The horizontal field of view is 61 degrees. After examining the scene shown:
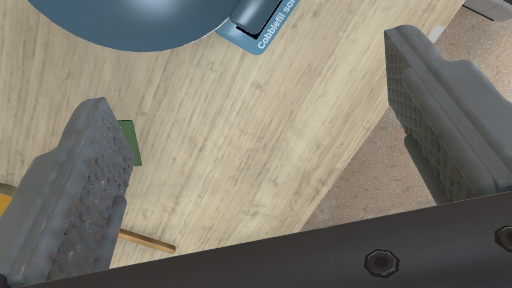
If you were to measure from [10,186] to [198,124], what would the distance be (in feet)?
0.70

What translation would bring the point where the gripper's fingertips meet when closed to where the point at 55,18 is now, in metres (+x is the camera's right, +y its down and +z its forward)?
(-0.111, -0.055, 0.093)

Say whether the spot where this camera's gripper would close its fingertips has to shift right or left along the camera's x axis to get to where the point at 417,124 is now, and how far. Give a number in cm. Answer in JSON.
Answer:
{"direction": "right", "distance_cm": 4.7}

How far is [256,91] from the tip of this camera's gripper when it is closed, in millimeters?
253

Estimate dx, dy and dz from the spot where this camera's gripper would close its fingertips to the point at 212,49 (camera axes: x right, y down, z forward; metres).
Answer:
(-0.035, -0.066, 0.225)

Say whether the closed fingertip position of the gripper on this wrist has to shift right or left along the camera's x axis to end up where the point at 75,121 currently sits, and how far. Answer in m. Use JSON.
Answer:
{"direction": "left", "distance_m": 0.054}

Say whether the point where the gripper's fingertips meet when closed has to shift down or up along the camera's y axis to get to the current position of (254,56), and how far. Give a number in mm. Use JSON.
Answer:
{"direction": "up", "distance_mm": 61}

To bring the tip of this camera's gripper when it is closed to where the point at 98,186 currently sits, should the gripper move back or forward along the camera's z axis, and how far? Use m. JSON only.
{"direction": "back", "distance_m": 0.023}

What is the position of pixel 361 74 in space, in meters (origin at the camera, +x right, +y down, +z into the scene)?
(0.096, -0.063, 0.397)

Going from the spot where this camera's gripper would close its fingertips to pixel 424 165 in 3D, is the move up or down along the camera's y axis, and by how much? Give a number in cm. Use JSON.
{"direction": "down", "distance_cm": 2.2}

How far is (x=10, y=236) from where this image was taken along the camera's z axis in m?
0.10

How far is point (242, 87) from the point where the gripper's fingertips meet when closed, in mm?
251

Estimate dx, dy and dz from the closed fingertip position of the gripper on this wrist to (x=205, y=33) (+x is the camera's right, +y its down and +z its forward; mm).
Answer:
(-27, -49, 102)

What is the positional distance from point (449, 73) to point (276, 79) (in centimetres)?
29.2

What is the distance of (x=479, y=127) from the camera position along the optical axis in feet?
0.30

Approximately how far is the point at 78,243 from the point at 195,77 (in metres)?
0.29

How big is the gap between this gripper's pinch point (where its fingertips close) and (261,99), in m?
0.26

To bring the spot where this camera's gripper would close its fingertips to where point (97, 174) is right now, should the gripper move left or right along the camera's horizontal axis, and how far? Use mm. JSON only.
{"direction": "left", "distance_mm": 45}

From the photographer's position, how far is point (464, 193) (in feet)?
0.32

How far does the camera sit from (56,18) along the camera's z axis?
24.5cm
